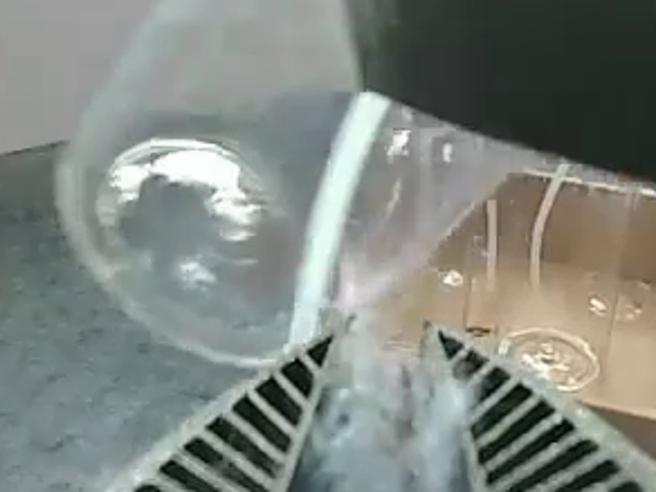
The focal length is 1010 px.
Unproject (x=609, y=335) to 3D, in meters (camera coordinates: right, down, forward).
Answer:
(0.121, 0.039, 0.433)

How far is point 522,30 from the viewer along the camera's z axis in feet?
0.275

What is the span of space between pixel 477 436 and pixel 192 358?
0.992ft

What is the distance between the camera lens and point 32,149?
1.849ft

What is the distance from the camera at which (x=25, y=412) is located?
1.205 ft

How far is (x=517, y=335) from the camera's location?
1.406ft

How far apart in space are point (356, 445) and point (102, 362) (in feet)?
0.981

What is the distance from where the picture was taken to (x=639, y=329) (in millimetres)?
440

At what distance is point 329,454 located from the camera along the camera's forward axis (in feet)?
0.369

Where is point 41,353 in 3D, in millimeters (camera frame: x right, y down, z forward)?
(-109, 41, 399)

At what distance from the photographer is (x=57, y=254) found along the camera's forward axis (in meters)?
0.470

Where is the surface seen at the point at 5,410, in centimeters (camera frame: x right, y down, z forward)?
(-11.2, 5.7, 36.8)

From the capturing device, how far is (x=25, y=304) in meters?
0.430

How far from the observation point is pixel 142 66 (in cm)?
56.9

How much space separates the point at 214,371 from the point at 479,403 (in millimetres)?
292
